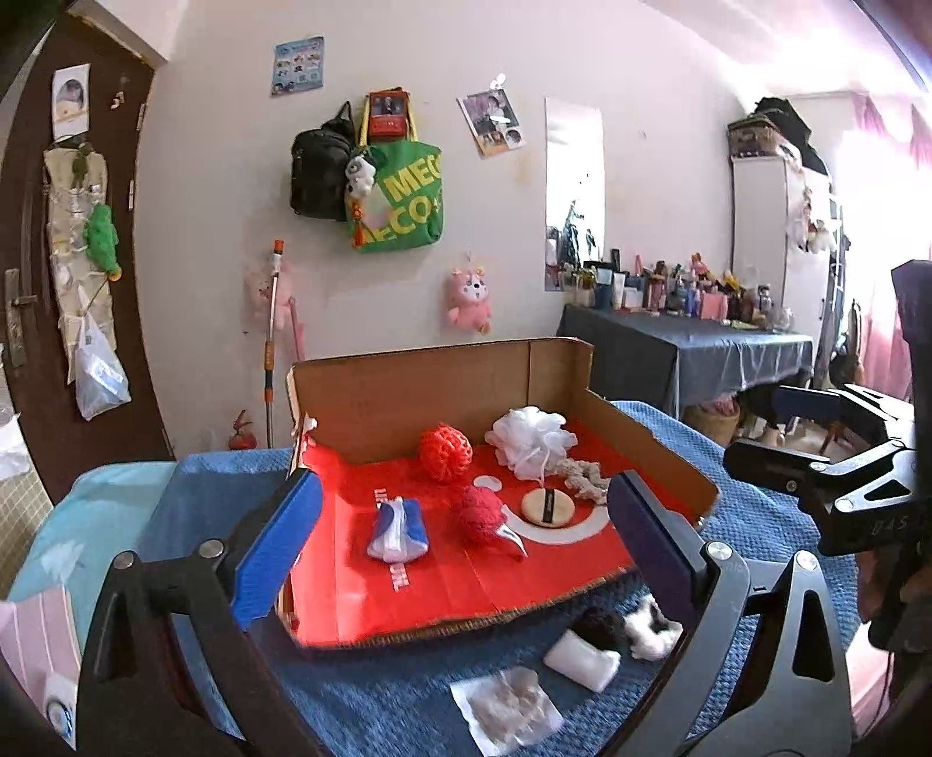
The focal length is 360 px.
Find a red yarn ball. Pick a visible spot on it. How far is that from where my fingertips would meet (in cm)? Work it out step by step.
Where the fingertips would meet: pixel (461, 465), depth ≈ 13.1 cm
Red yarn ball: pixel (444, 453), depth ≈ 36.0 cm
Ahead = object depth - fingertip depth = 36.0 - 13.1 = 22.9 cm
Right of the fingertips ≈ -1.8 cm
Down from the fingertips ≈ 4.8 cm
Distance = √(ahead² + right² + down²) = √(22.9² + (-1.8)² + 4.8²) = 23.5 cm
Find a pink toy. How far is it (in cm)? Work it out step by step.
Position in the image: (470, 311)
Edges: (469, 329), (471, 269)
Apparent span = √((471 - 469)² + (329 - 269)²) = 60 px
True span ≈ 22.0 cm
Distance from the camera = focal length · true span / apparent span = 360 · 22.0 / 60 = 132.0 cm
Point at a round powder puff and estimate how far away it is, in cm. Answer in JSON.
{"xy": [548, 508], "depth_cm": 32.4}
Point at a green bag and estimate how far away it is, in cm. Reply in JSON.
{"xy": [402, 208], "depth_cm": 105.3}
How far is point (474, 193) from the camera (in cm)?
123.4
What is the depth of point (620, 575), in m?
0.22
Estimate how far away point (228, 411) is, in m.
1.26
